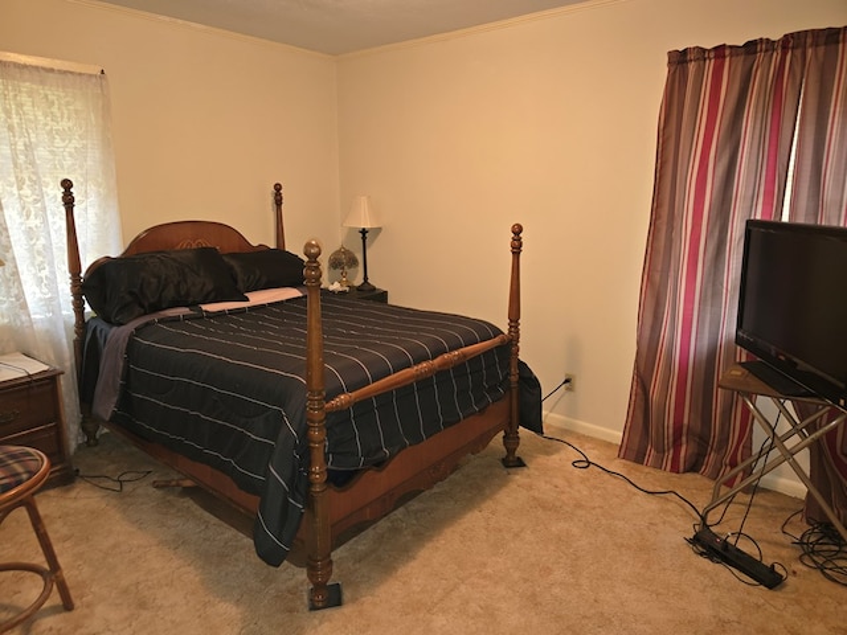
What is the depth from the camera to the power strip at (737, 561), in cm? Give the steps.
Edge pixels: (694, 533), (781, 585)
Real size across the line of sight ~ 40.5 cm
Size in the image = sqrt((781 - 694)**2 + (585 - 533)**2) = 101 px
Focal length ~ 580 px
Depth = focal length * real size / size in the image = 580 * 40.5 / 101 = 232.6 cm
